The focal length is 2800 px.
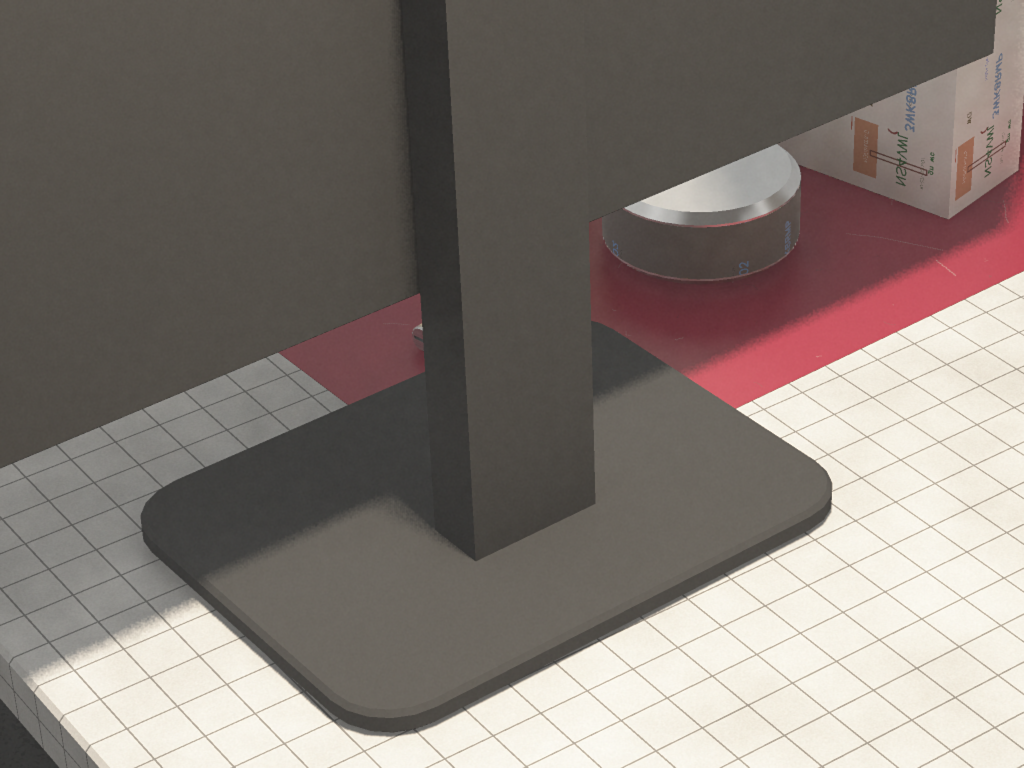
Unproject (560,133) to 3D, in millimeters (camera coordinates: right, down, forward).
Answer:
(16, -84, 939)

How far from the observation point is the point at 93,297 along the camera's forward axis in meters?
0.88

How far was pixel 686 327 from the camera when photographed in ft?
3.77

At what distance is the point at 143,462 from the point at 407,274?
0.577ft

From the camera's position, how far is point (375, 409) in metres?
1.09

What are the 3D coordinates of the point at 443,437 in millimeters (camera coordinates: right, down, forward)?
(-24, 19, 991)

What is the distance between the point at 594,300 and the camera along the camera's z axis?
117.0cm

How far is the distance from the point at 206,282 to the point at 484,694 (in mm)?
172

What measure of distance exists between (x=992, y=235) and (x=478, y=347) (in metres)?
0.33

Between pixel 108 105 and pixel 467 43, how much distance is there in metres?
0.12

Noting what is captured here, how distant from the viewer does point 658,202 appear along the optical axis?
116.6 cm

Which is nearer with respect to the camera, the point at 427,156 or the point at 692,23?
the point at 427,156

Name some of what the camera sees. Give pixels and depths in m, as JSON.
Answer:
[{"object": "can", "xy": [713, 223], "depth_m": 1.157}]

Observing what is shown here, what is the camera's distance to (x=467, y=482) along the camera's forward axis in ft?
3.24

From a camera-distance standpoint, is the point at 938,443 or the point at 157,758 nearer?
the point at 157,758

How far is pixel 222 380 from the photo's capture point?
1.13 metres

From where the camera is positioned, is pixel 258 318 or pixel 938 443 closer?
pixel 258 318

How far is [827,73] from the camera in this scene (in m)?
1.05
